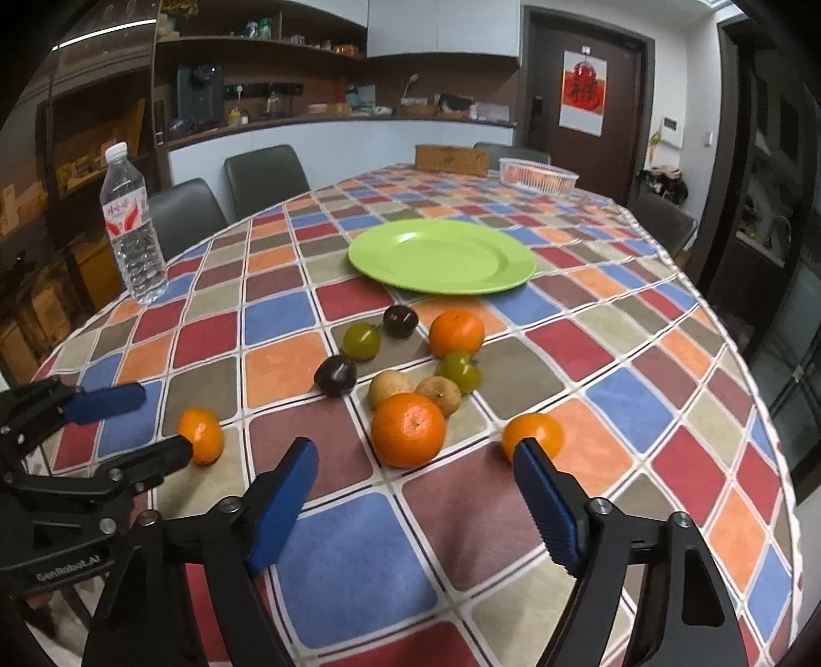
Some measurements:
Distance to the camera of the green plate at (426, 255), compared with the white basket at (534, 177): closer.
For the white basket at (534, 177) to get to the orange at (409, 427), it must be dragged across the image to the left.
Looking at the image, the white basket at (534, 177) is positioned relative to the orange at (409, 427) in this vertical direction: up.
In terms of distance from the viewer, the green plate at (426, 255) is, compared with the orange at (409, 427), farther.
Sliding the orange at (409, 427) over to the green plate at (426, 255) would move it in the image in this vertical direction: up.
